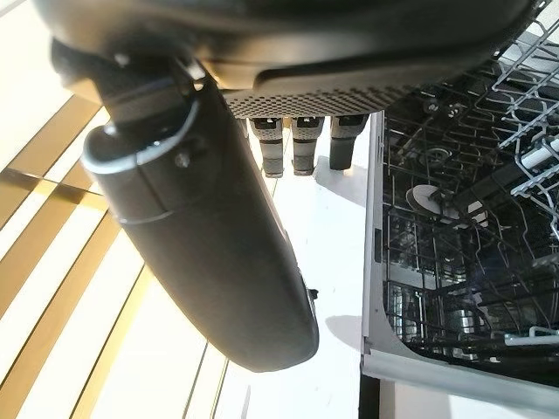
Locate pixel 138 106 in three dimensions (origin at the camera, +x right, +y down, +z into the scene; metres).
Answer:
(-0.027, -0.022, 0.051)

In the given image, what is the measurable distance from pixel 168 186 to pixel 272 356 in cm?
7.0

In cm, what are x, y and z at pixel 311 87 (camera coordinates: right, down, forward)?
(0.8, -3.0, 6.0)

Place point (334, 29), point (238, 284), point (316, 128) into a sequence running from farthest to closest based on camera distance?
point (316, 128) > point (238, 284) > point (334, 29)

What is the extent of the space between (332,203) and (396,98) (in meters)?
0.108

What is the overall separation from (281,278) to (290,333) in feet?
0.076

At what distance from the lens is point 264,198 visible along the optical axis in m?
0.070

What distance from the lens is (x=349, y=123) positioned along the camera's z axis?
132mm

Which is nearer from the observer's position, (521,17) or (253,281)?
(521,17)

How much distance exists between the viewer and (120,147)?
0.054 m

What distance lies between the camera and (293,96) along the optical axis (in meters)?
0.066

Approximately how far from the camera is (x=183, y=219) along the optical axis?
0.059 meters

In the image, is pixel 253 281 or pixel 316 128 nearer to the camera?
pixel 253 281

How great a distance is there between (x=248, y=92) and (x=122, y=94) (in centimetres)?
2.6

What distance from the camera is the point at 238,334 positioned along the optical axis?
8.3 cm

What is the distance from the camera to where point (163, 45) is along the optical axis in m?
0.048

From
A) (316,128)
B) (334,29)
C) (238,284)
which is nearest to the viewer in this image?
(334,29)

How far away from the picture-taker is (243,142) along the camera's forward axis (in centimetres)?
6.4

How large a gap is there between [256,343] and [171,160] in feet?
0.211

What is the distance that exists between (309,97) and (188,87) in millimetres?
30

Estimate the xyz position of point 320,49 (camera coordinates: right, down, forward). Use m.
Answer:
(0.008, -0.032, 0.049)

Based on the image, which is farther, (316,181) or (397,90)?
(316,181)

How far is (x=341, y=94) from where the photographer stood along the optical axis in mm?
66
